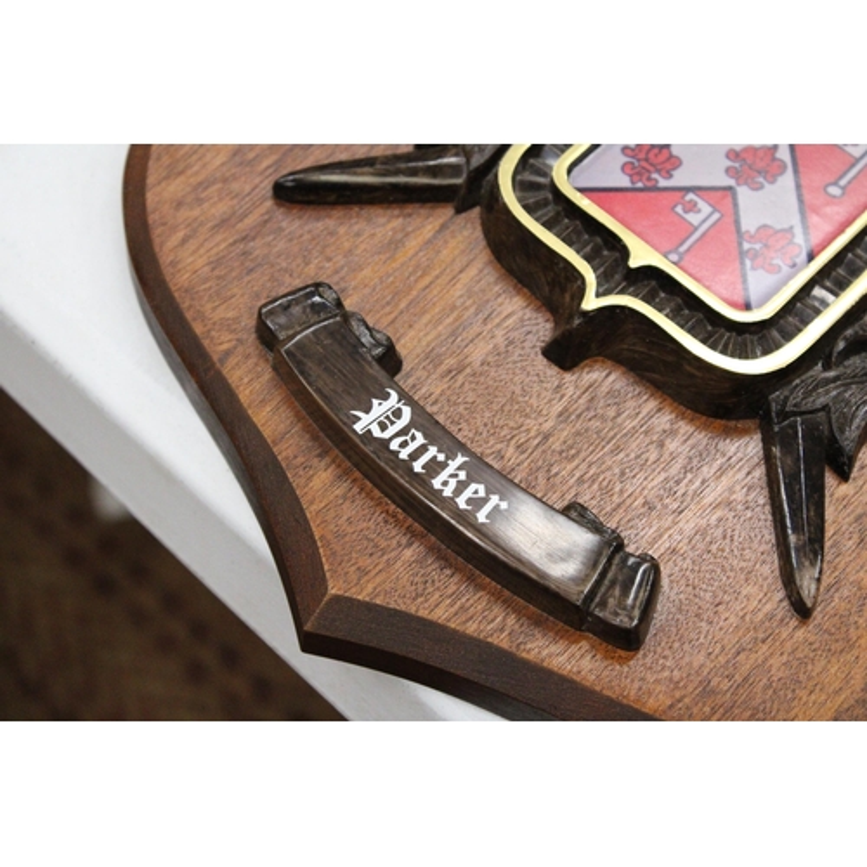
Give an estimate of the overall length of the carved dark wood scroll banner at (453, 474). 0.145 m
